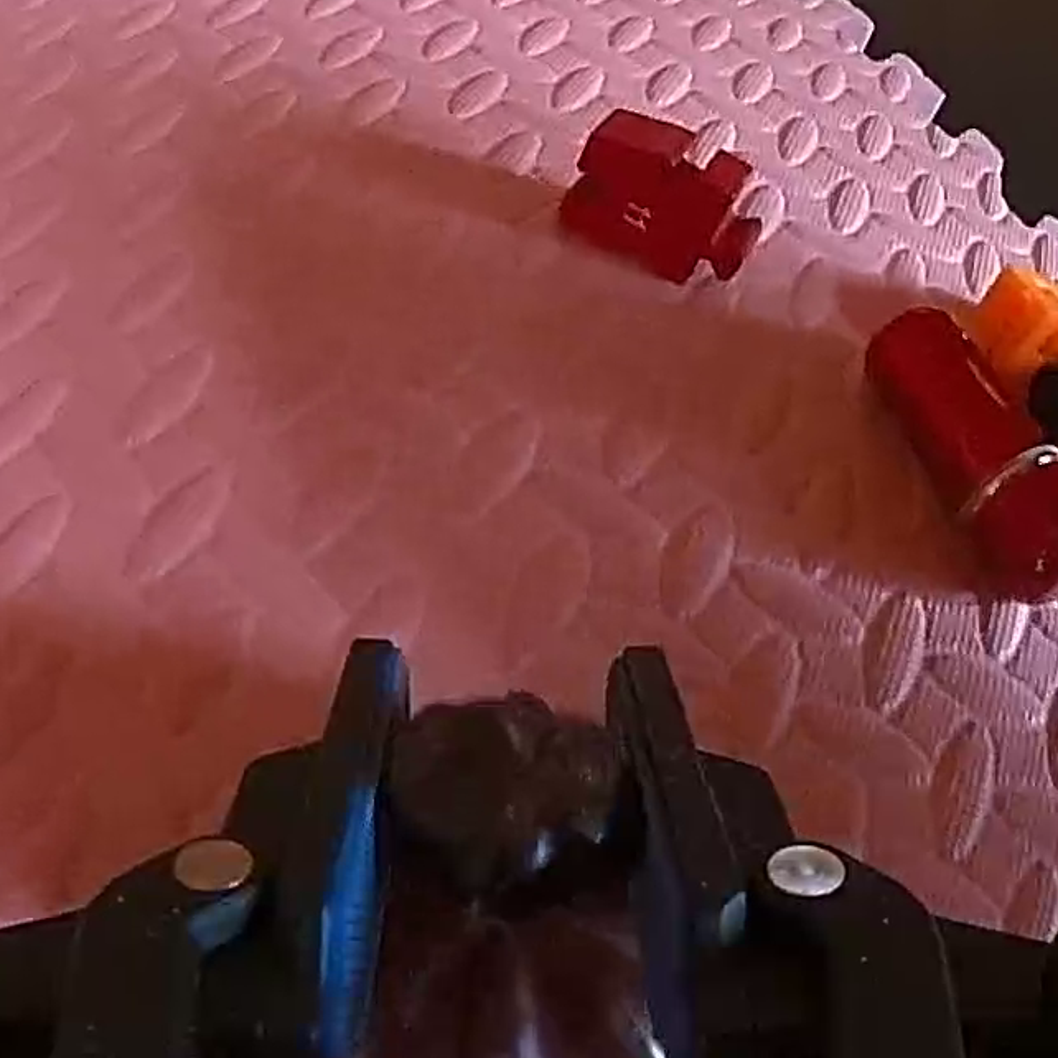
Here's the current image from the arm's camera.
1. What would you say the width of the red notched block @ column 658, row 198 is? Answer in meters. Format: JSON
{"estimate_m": 0.047}
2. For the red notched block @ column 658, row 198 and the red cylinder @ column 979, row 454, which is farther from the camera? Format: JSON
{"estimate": "red notched block"}
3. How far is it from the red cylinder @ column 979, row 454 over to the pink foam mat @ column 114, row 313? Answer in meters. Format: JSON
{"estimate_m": 0.190}
